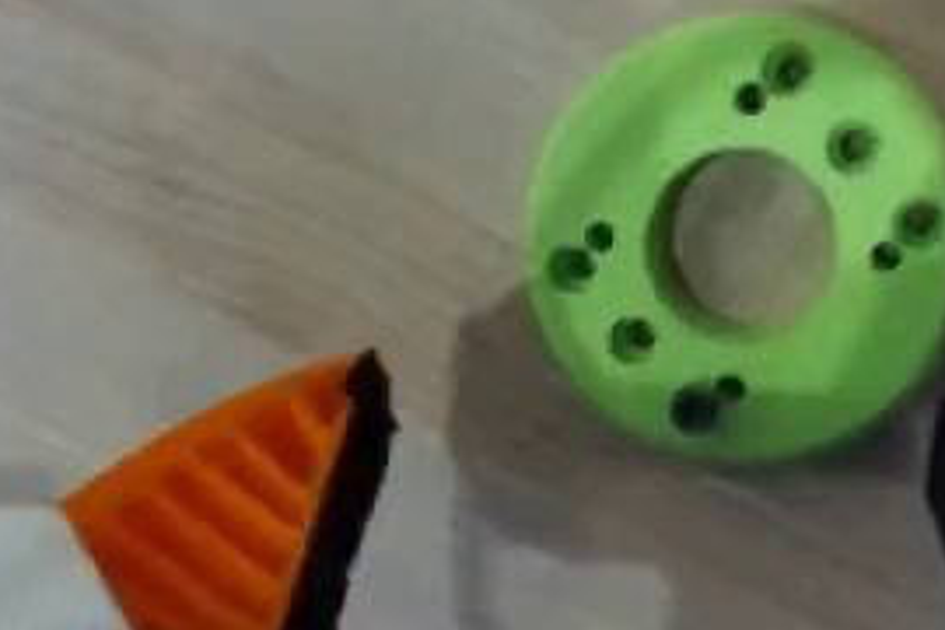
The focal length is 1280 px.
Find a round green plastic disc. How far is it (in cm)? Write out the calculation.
Pixel: (747, 82)
Opposite edges: (752, 15), (752, 460)
Apparent size = 460 − 15 = 445 px
True size ≈ 8.6 cm
Depth = focal length × true size ÷ apparent size = 1280 × 8.6 ÷ 445 = 24.7 cm
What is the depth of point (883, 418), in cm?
25.3
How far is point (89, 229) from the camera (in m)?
0.298
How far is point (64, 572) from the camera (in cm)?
15.7
